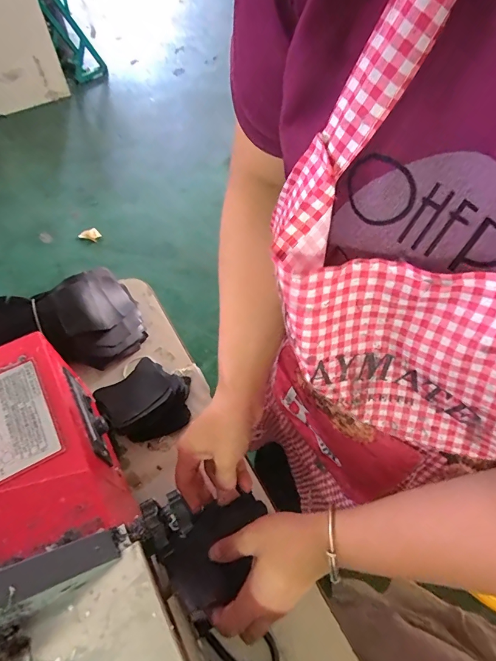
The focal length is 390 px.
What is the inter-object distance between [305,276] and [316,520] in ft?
0.77

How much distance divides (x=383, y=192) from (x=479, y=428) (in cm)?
14.3

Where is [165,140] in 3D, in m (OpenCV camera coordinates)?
(-0.395, -0.911, 1.873)

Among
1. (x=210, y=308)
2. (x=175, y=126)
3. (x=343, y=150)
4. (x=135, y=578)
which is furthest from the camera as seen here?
(x=175, y=126)

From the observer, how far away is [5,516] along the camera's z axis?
26.3cm

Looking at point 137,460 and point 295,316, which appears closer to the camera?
point 295,316

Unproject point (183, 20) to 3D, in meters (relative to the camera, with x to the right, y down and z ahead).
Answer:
(-0.378, -1.830, 2.303)

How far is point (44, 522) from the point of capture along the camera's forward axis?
10.84 inches

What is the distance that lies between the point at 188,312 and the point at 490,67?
1.37m

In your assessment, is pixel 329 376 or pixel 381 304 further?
pixel 329 376

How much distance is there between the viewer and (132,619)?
26.5cm

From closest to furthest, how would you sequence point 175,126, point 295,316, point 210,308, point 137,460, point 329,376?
point 295,316, point 329,376, point 137,460, point 210,308, point 175,126

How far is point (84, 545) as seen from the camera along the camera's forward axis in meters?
0.27

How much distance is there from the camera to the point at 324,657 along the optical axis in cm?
40.5

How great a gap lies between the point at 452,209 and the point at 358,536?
0.25 meters

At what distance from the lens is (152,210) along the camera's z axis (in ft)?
5.75

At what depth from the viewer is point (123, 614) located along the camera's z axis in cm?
26.6

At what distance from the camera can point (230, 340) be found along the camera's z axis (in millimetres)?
390

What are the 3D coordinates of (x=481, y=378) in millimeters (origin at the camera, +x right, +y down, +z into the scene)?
(119, 25, 199)

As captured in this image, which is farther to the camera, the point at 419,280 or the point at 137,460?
the point at 137,460

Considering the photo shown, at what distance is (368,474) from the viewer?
1.298 ft

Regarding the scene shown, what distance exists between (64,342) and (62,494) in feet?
0.82

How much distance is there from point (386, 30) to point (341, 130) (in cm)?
4.1
